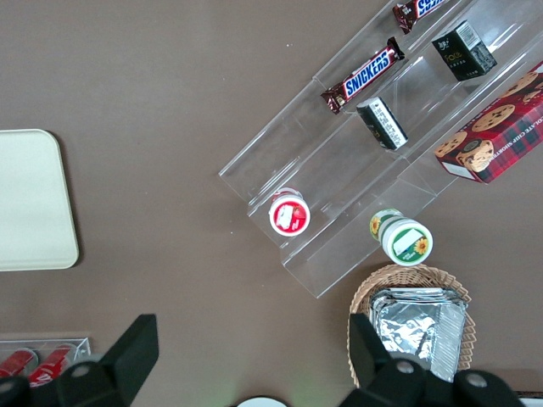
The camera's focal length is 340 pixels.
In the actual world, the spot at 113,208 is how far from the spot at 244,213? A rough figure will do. Roughly 0.23 m.
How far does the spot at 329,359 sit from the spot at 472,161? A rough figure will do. Roughly 0.49 m.
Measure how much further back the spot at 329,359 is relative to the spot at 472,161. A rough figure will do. Roughly 0.31 m.
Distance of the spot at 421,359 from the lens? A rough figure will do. Roughly 0.60 m.
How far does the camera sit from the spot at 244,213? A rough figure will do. Roughly 0.60 m.
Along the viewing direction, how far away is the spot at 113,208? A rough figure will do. Roughly 0.60 m.
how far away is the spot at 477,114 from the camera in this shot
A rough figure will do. Roughly 0.52 m.
